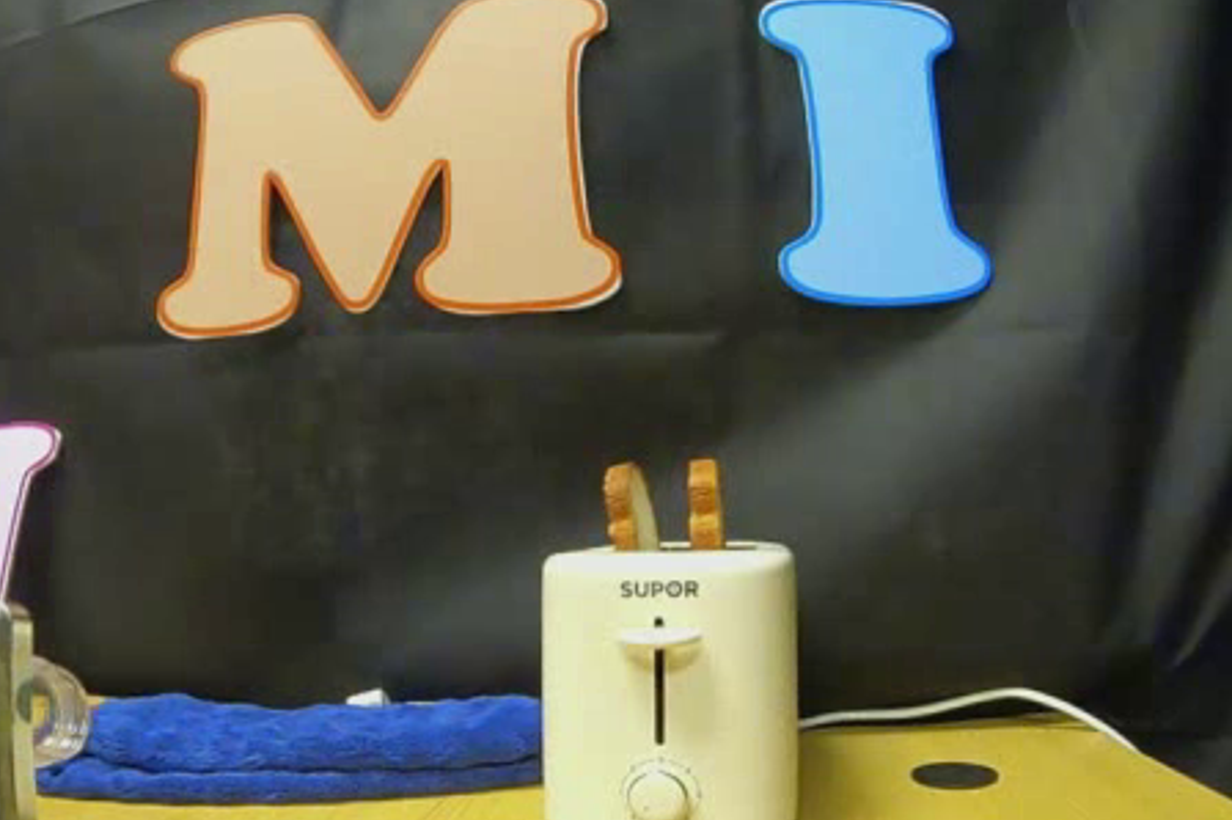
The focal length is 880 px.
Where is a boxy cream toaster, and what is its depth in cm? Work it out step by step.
Location: (669, 617)
Endpoints: (543, 676), (796, 676)
Apparent size = 796 - 543 = 253 px
Real size: about 12.6 cm
Distance = focal length * real size / apparent size = 880 * 12.6 / 253 = 43.8 cm
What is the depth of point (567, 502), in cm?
70.3
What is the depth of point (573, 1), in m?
0.66
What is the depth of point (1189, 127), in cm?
55.9
